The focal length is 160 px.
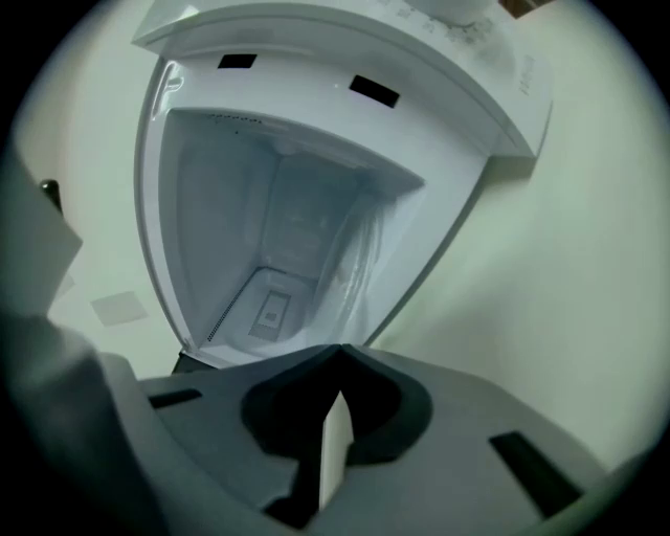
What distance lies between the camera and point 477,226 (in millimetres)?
83

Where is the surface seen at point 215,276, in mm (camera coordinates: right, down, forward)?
(-191, 16, 204)

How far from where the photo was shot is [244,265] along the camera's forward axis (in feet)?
1.028

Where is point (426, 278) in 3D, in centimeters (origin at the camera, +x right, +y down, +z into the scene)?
(7.1, 1.0, 11.9)

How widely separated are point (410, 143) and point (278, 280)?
398 mm

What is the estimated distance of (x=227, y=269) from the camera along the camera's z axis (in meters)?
0.242

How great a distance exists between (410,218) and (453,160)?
44 millimetres

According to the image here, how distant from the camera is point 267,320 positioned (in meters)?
0.303

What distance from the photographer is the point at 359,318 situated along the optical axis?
0.135 metres

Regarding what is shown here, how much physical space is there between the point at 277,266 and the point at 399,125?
40.9 centimetres

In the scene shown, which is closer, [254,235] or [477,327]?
[477,327]

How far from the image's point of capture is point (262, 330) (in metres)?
0.278

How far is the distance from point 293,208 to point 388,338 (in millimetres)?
326

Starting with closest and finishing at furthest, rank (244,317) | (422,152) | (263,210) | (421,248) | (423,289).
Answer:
1. (422,152)
2. (421,248)
3. (423,289)
4. (244,317)
5. (263,210)

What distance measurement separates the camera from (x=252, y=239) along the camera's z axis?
0.327 metres

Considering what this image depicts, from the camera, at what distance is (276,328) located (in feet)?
0.970

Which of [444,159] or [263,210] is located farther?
[263,210]

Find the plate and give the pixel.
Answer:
(356,262)
